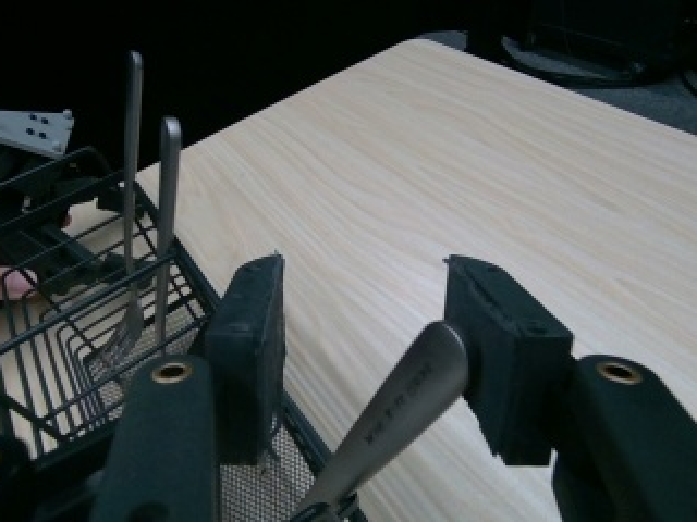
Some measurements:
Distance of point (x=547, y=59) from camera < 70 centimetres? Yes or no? No
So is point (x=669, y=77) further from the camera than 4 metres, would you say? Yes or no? No
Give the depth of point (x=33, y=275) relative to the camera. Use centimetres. 30.1 centimetres
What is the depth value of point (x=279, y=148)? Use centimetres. 46.4 centimetres
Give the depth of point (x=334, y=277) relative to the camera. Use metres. 0.342 metres
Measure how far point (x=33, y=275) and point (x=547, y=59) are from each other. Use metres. 1.783 metres
